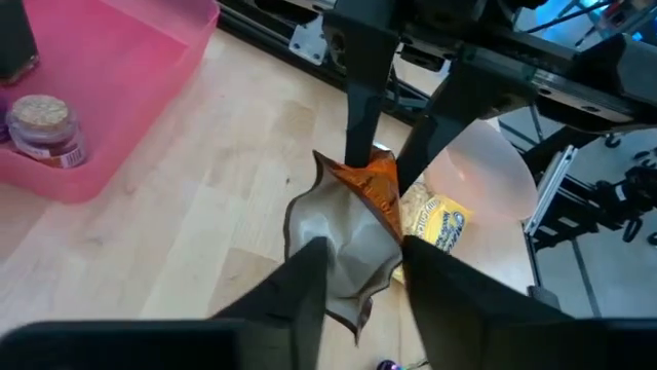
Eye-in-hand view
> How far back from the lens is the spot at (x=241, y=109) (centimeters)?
Looks like 39.2 cm.
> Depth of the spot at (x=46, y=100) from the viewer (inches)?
Close to 9.3 in.
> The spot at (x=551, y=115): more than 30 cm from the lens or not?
No
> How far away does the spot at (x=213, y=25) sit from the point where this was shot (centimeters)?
About 36.6 cm from the camera.
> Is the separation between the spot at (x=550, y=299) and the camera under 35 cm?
No
